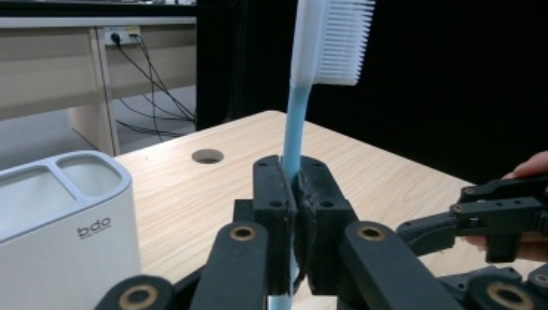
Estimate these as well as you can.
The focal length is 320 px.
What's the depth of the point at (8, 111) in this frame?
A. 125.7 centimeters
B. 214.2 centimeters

A

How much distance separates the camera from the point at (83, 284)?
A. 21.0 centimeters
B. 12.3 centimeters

A

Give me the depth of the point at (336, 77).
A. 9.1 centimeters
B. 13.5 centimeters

A

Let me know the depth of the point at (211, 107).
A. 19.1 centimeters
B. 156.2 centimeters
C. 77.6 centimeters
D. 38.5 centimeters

B

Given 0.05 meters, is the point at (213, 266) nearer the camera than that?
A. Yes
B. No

B

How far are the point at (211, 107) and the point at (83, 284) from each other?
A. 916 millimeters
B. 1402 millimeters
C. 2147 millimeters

B

